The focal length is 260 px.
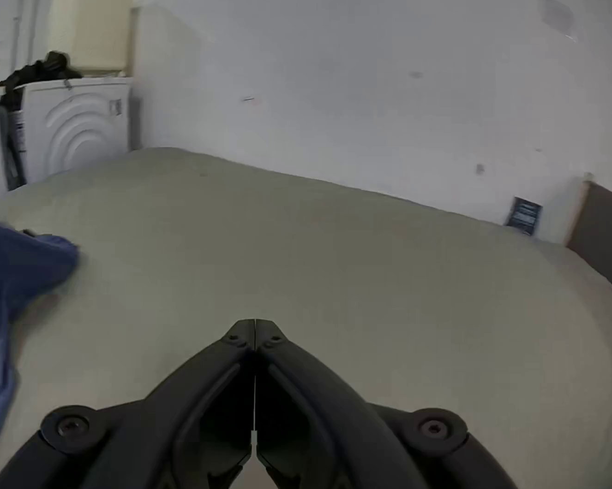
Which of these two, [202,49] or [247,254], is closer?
[247,254]

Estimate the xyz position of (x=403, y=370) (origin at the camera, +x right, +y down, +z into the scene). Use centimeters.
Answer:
(12.7, 16.0, 30.1)

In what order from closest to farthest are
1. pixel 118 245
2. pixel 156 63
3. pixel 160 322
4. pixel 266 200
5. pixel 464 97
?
pixel 160 322 → pixel 118 245 → pixel 266 200 → pixel 464 97 → pixel 156 63

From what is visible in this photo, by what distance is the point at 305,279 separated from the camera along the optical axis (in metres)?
0.431

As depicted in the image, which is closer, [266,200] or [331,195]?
[266,200]

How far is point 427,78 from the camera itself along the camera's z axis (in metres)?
0.775

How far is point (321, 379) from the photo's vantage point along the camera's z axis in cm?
7.4

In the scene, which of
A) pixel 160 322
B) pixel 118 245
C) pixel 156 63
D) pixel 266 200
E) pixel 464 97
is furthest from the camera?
pixel 156 63

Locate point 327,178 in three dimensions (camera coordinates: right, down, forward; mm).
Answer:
(92, -263, 1031)

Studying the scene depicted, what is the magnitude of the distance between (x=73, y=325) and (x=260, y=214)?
0.459 metres

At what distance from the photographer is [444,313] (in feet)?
1.317

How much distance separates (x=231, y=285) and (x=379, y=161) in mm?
795

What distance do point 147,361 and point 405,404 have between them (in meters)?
0.295

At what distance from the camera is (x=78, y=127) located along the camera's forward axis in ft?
2.308

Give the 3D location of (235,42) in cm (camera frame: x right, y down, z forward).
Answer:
(-25.8, -81.3, 81.4)

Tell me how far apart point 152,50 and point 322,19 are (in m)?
0.825

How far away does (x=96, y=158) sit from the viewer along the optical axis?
86.3cm

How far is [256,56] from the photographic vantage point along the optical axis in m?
0.835

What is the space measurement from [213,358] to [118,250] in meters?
0.434

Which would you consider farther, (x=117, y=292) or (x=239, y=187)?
(x=239, y=187)

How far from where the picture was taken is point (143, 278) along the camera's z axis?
353 mm

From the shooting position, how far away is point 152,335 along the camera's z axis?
27.4 cm

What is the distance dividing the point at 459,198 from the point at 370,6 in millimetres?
818
